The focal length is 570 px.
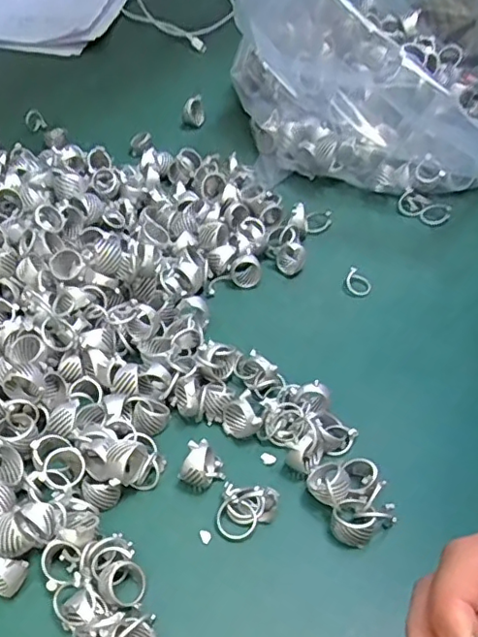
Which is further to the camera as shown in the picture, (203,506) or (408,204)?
(408,204)

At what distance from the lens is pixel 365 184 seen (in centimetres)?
55.2

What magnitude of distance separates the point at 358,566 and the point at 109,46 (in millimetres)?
723

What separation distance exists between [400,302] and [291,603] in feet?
0.833

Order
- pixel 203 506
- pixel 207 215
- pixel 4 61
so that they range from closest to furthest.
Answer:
1. pixel 203 506
2. pixel 207 215
3. pixel 4 61

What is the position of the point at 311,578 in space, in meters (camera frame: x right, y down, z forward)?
(0.038, 0.140, 0.279)

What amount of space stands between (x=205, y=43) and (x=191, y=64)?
0.118 feet

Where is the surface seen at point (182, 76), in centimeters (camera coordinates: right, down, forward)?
(-7.4, -26.7, 76.5)

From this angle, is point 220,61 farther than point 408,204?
Yes

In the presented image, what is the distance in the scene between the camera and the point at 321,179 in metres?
0.560

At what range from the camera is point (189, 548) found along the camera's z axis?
0.933ft

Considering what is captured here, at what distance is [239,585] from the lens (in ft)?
0.890

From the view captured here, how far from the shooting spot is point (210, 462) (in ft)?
1.049

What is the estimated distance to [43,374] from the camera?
0.338 meters

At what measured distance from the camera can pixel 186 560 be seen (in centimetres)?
27.8

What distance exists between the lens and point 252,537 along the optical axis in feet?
0.959

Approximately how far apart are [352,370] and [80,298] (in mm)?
195

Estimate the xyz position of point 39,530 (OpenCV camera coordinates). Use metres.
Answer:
(-0.106, 0.114, 0.274)

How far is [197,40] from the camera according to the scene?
79.4 centimetres

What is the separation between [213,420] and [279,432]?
43mm

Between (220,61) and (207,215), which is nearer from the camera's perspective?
(207,215)

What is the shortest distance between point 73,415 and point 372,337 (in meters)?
0.220

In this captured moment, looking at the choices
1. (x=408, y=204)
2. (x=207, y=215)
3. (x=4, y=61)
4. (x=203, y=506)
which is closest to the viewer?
(x=203, y=506)
